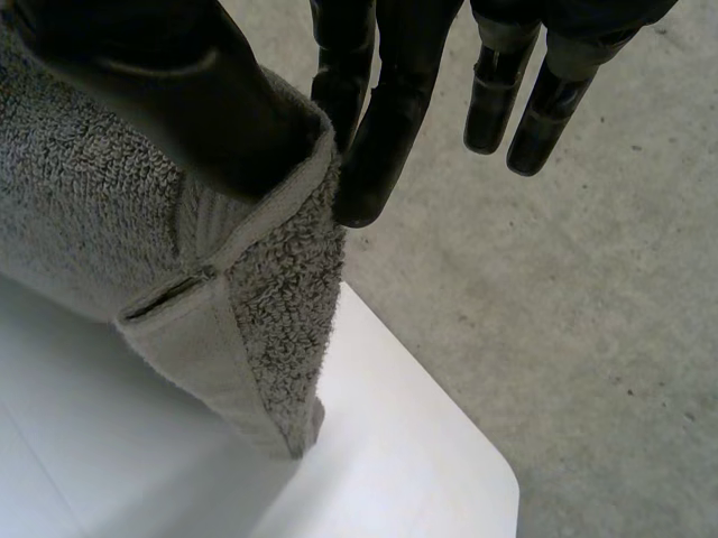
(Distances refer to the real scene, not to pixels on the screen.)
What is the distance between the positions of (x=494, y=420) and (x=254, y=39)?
0.783 m

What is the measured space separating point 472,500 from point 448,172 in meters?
0.463

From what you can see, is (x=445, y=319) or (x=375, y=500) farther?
(x=445, y=319)

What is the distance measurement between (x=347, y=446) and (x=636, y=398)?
434 mm

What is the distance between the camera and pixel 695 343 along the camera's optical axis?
585mm

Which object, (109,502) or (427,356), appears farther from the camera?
(427,356)

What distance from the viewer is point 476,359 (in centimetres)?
70.3

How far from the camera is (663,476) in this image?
61.5cm

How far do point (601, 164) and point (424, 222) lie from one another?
263 millimetres

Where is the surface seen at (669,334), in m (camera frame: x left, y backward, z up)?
(-0.427, -0.595, -0.094)

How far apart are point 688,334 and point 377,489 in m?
0.466

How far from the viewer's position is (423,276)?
72.3 cm

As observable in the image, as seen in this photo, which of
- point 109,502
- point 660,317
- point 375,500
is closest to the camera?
point 109,502

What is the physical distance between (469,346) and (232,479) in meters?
0.457

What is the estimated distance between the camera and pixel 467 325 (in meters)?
0.704

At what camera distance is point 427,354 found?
73.3 centimetres

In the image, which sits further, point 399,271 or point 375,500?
point 399,271

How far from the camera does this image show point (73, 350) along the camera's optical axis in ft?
1.080

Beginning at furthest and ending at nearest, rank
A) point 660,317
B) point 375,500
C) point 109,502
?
point 660,317 → point 375,500 → point 109,502

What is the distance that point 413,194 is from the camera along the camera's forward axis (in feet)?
2.350

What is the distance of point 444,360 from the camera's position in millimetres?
723

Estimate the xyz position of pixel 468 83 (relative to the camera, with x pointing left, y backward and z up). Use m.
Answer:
(-0.171, -0.666, 0.276)

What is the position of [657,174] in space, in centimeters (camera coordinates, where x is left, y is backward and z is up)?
(-40.3, -58.2, 12.1)
